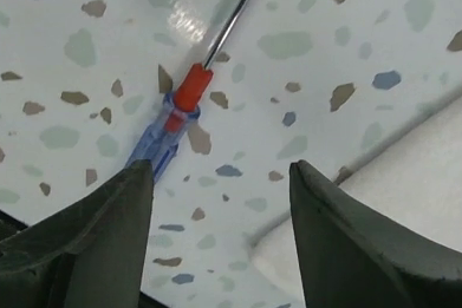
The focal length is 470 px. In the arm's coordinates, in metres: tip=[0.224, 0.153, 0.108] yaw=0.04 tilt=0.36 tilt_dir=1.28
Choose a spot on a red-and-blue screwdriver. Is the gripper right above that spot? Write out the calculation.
Red-and-blue screwdriver: at (192, 85)
Going straight down, the gripper lands at: (197, 47)
Gap right in the picture ≈ -0.004 m
Gap up in the picture ≈ -0.015 m
Picture right, in the arm's axes = (cos(yaw), sin(yaw)) = (cos(0.04), sin(0.04)) = (0.999, 0.040)
Picture up, in the arm's axes = (-sin(yaw), cos(yaw)) = (-0.040, 0.999)
Move = gap right · picture right + gap up · picture up = -0.004 · (0.999, 0.040) + (-0.015) · (-0.040, 0.999) = (-0.003, -0.015) m
Target = tip + move = (0.224, 0.153) + (-0.003, -0.015) = (0.221, 0.138) m
Distance to move = √((-0.003)² + (-0.015)²) = 0.015 m
Lined up (within 0.02 m)? 0.015 < 0.02, so yes
